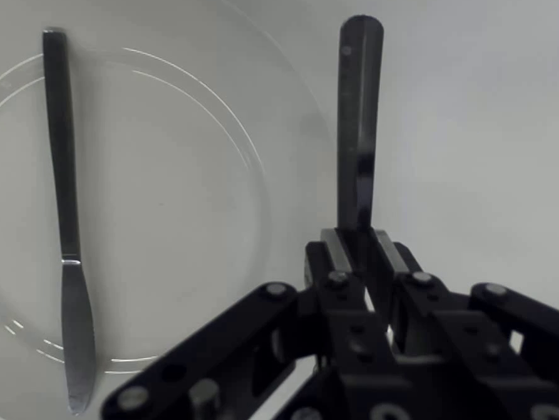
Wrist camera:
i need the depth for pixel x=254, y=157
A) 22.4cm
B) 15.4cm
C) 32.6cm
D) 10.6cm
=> A
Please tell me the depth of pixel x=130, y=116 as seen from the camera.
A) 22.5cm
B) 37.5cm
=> A
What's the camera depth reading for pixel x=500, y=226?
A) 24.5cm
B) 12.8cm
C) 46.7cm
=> A
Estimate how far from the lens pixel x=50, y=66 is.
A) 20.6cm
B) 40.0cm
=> A
